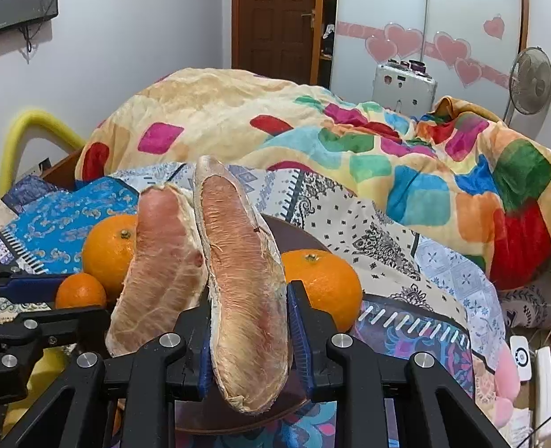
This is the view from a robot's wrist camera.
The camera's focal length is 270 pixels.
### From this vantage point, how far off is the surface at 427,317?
18.3cm

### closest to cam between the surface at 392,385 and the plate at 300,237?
the surface at 392,385

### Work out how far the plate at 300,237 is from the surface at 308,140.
28.7cm

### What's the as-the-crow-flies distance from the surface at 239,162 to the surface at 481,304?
44.9cm

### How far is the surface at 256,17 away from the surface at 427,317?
274.7cm

